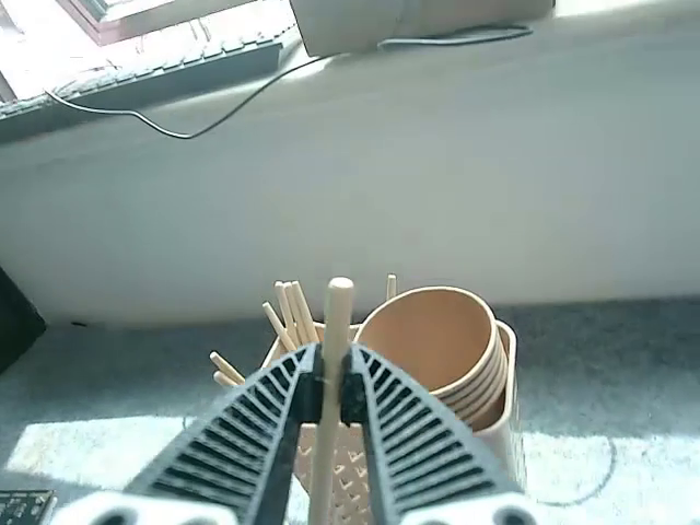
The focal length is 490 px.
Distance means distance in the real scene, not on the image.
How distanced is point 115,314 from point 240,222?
0.932 feet

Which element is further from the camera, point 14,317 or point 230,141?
point 14,317

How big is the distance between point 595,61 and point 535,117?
57 millimetres

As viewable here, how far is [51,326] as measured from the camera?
0.75 metres

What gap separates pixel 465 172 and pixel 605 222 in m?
0.13

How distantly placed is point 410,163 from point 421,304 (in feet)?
0.63

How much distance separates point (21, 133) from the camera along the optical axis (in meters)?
0.49

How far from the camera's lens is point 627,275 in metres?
0.47

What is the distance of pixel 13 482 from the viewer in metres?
0.51

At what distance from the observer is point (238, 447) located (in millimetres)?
90

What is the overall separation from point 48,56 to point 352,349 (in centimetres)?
89.7

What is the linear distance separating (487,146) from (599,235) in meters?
0.14

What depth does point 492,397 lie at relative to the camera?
0.24 m

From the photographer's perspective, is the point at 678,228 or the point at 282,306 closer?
the point at 282,306

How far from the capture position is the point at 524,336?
48.0 centimetres

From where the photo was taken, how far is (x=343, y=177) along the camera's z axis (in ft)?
1.52

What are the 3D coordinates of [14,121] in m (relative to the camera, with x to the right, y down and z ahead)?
(-0.340, -0.138, 0.482)

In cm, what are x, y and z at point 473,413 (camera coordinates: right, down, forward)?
(5.2, 7.1, 23.3)

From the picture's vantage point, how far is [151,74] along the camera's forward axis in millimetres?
428

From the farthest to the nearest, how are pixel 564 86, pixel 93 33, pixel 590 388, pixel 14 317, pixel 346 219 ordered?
pixel 93 33 → pixel 14 317 → pixel 346 219 → pixel 590 388 → pixel 564 86

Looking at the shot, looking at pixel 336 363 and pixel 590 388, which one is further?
pixel 590 388

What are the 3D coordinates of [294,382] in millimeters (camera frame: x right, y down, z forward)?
(-16, 27, 113)

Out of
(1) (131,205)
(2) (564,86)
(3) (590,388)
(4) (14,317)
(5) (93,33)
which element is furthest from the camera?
(5) (93,33)
